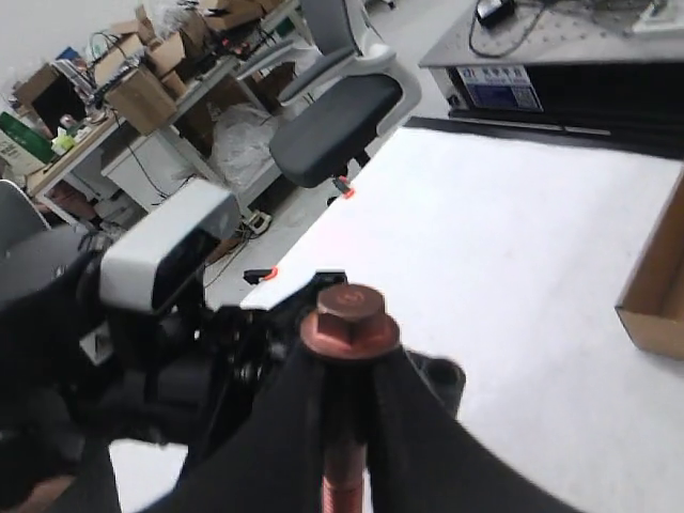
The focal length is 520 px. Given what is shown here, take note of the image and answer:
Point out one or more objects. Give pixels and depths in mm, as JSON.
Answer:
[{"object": "copper bolt", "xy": [350, 322], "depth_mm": 96}]

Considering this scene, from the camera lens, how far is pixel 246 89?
2.832 meters

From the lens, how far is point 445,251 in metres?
0.599

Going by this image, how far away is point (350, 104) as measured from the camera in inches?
70.47

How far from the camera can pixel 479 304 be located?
0.516 m

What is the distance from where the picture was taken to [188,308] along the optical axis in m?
0.236

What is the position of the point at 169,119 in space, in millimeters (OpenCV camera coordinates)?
(-729, -467, 2153)

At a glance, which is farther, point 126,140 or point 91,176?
point 91,176

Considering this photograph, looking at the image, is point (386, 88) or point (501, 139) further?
point (386, 88)

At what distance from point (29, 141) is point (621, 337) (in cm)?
310.7

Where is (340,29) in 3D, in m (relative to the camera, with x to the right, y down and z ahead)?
(-0.021, -0.642, 1.655)

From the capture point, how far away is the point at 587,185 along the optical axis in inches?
21.59

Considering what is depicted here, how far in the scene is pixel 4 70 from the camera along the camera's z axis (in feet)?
9.821

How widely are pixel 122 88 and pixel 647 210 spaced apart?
2008 mm

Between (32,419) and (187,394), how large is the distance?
0.067 m

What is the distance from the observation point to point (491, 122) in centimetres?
74.0

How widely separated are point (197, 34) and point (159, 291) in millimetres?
2391

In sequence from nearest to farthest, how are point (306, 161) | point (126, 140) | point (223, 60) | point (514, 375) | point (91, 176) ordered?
point (514, 375) < point (306, 161) < point (223, 60) < point (126, 140) < point (91, 176)
